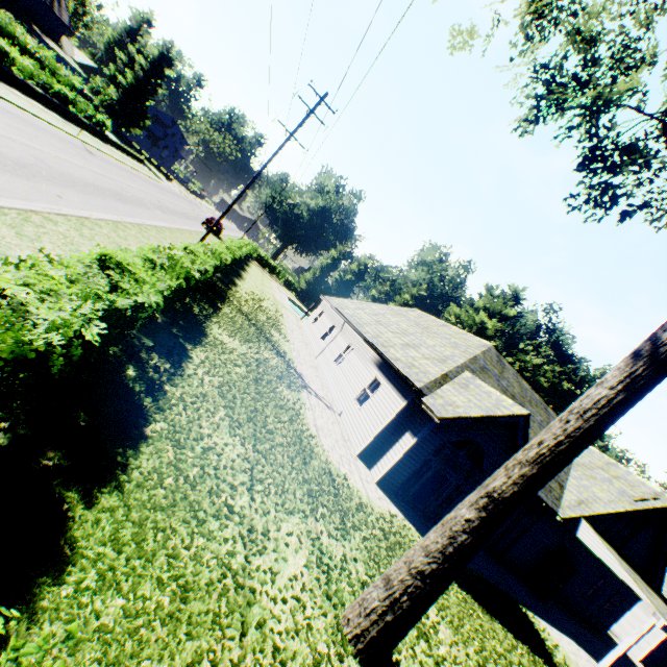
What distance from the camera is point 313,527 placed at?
22.5ft

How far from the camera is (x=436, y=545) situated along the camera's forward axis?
198 inches

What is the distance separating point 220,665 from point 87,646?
4.53ft

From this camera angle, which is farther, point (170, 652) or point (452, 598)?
point (452, 598)

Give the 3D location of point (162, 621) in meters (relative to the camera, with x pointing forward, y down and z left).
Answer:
(3.48, 3.01, 1.79)

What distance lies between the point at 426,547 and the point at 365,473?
267 inches

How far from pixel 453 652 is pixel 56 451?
837cm

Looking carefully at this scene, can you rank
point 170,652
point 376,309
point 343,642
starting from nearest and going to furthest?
point 170,652 < point 343,642 < point 376,309

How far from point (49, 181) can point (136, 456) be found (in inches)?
493

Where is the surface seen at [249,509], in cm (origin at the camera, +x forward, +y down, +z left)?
(589, 310, 148)

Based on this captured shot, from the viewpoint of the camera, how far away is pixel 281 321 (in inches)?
984

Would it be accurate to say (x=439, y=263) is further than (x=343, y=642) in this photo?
Yes

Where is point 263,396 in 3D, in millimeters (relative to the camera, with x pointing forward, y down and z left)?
(10391, 1964, 2192)

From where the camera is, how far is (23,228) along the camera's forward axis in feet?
25.4

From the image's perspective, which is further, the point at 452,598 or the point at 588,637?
the point at 588,637

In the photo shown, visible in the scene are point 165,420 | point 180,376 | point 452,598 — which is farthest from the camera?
point 452,598

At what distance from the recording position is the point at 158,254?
8055 millimetres

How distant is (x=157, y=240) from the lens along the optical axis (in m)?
16.4

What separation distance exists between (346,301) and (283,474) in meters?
22.5

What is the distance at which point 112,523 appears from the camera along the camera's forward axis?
3906 millimetres

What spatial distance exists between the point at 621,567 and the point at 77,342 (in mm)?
19411

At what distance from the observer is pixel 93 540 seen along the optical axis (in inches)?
143

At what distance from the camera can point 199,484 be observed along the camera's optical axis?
17.8 ft
